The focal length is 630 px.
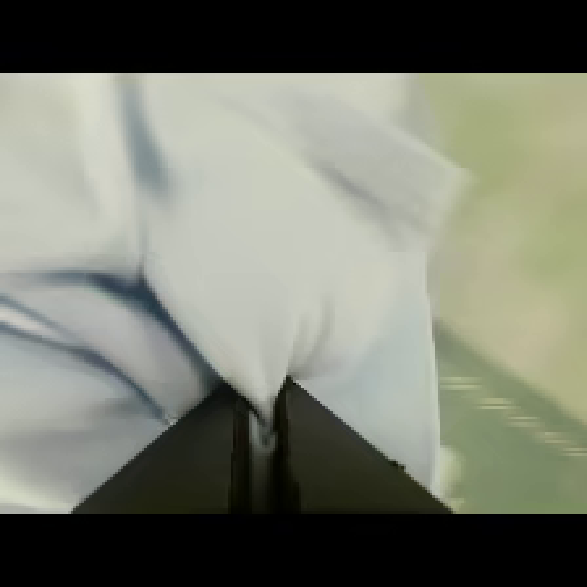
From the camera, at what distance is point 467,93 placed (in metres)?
0.247

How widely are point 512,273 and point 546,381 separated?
8.9 cm

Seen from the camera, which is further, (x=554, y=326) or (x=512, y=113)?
(x=554, y=326)

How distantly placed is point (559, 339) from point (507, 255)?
0.258 feet

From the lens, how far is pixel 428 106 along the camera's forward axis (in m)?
0.243

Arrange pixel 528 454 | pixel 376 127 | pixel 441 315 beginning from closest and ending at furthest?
pixel 376 127 → pixel 441 315 → pixel 528 454

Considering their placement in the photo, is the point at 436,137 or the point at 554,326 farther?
the point at 554,326

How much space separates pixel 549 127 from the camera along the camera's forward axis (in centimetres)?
26.2

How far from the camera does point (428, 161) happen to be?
249 mm

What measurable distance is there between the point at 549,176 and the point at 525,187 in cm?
1.2

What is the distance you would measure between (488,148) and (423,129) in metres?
0.032

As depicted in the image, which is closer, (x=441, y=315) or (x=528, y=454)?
(x=441, y=315)

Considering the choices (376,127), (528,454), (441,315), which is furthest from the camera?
(528,454)

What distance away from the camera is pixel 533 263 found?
30.3 centimetres

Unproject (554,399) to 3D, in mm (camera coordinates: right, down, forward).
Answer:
(164, 56, 367)

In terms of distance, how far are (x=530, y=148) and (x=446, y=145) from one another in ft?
0.134

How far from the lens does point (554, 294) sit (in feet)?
1.051

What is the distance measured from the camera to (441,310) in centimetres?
29.6

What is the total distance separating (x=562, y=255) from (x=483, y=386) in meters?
0.079

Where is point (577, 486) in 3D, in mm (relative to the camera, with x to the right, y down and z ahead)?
(203, 122, 421)

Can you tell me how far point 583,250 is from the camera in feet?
1.019

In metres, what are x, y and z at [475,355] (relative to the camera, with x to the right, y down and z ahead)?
(0.103, 0.026, 0.321)

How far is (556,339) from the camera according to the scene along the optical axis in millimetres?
341
